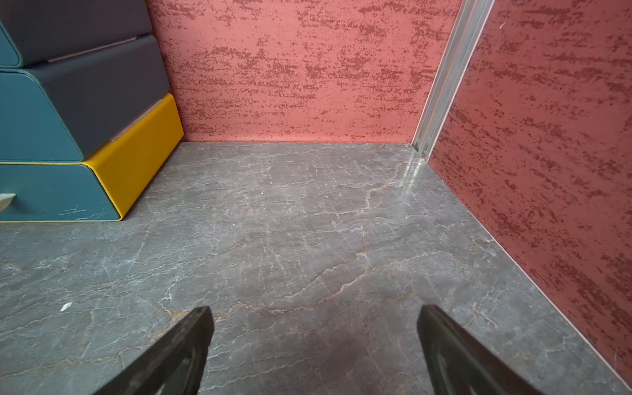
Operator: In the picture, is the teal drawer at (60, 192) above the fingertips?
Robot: Yes
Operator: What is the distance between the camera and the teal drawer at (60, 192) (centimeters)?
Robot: 22.5 cm
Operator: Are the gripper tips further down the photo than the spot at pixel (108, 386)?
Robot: No
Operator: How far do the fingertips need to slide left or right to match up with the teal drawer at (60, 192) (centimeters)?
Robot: Left by 25.9 cm
